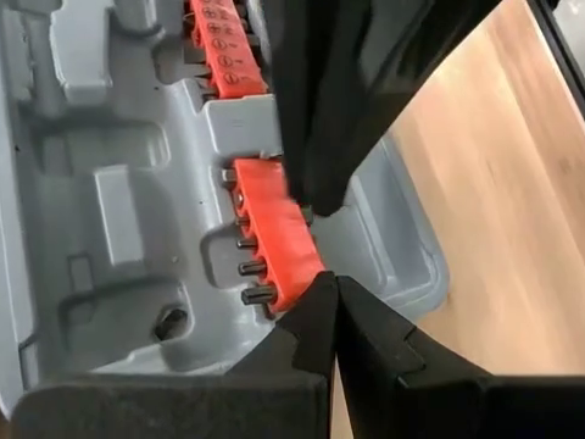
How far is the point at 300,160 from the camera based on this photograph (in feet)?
0.31

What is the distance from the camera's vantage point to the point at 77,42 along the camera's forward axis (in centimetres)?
11.4

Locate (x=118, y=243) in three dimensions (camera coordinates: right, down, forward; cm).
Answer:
(-4.6, 0.6, 10.5)

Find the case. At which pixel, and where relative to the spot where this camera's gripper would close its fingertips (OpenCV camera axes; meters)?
(85, 183), offset (-0.068, -0.030, -0.001)

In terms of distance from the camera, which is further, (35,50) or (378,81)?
(35,50)

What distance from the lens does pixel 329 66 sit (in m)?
0.08

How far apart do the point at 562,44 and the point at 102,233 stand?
0.807 ft

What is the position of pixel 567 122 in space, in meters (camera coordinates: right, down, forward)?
(0.135, -0.047, 0.191)

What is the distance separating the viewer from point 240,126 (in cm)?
11.7

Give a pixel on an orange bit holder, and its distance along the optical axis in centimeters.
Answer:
(273, 235), 10.8 centimeters

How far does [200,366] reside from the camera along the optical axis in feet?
0.34

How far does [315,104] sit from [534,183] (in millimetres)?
132

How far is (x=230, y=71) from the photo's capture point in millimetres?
125

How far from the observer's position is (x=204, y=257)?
0.366 ft

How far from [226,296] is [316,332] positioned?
0.150 feet

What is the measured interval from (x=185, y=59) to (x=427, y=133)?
3.73 inches

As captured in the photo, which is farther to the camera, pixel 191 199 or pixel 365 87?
pixel 191 199

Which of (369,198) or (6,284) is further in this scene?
(369,198)

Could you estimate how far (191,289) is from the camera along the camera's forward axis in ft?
0.36
